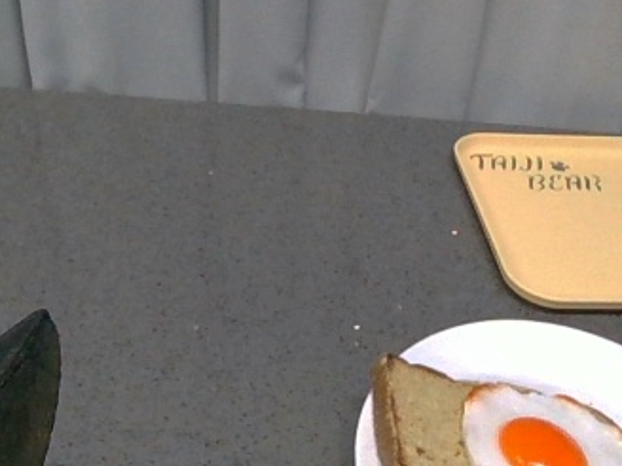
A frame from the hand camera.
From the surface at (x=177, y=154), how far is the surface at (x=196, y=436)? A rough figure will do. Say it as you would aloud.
Thirty-one centimetres.
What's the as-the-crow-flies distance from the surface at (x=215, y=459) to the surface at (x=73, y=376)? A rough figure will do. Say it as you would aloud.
Ten centimetres.
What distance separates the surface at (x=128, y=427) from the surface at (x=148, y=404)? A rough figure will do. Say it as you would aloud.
Two centimetres.
